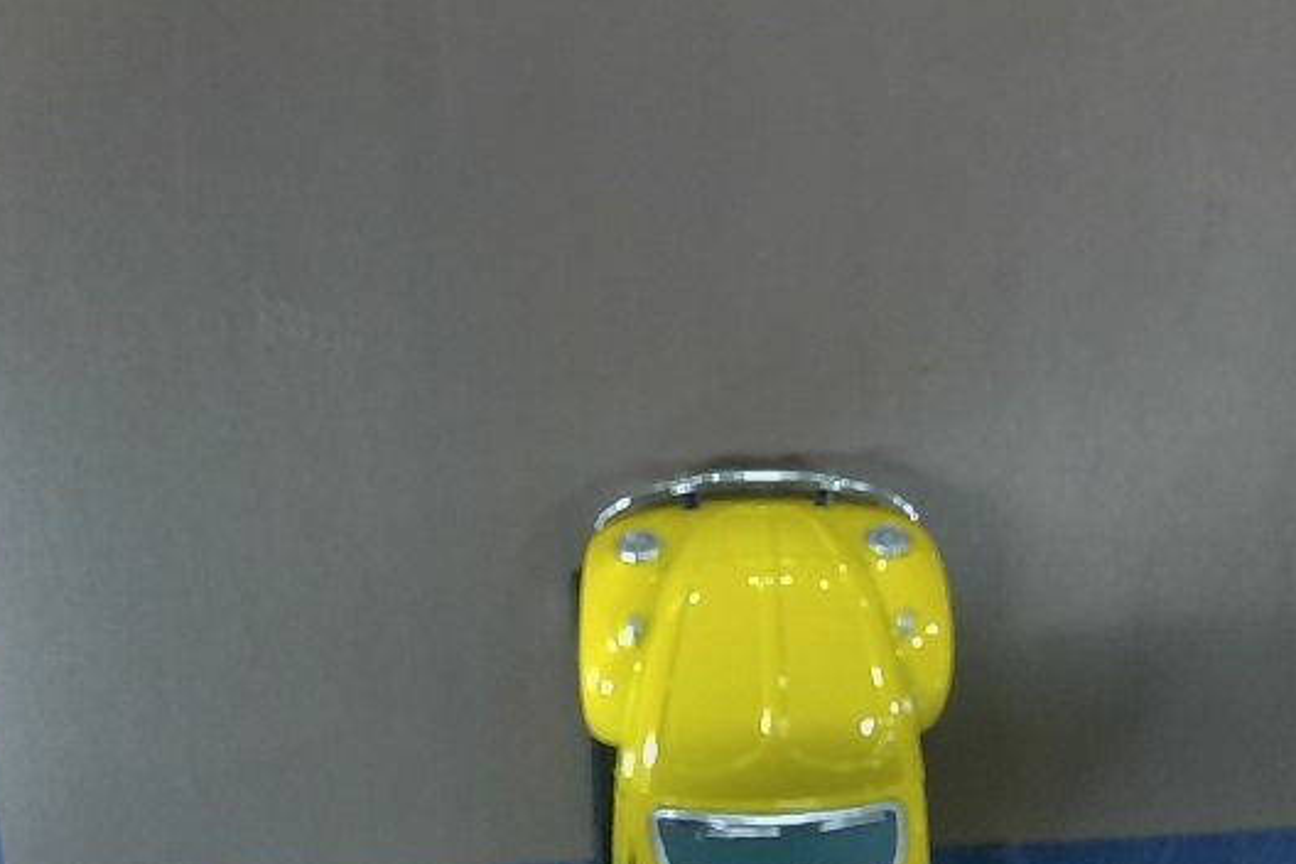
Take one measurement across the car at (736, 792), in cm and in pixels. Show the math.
Actual size ≈ 3.8 cm
Endpoints: (612, 792), (924, 792)
Size in pixels = 924 - 612 = 312 px
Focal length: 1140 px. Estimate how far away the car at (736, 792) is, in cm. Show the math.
Distance = focal length · actual size / size in pixels = 1140 · 3.8 / 312 = 13.9 cm
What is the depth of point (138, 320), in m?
0.158
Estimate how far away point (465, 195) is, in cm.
15.7
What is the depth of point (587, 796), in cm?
16.8
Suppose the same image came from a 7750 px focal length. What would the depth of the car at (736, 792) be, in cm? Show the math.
Distance = focal length · actual size / size in pixels = 7750 · 3.8 / 312 = 94.4 cm
